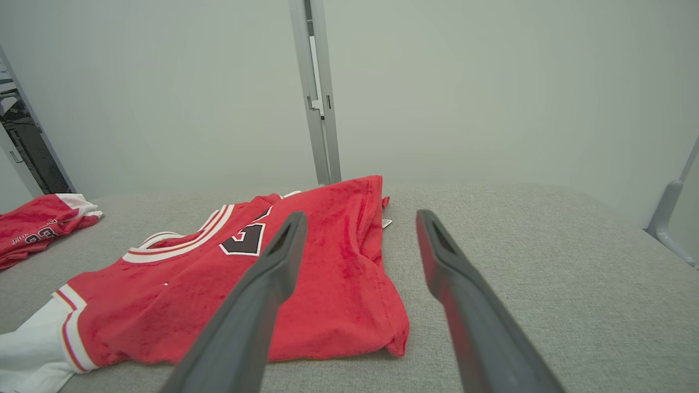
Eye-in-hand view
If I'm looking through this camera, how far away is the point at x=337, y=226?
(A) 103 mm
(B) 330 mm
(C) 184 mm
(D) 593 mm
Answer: B
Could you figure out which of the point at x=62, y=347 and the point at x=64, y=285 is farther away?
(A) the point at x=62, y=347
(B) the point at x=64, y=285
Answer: B
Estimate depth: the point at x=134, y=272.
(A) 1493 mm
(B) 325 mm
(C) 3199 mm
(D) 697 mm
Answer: B
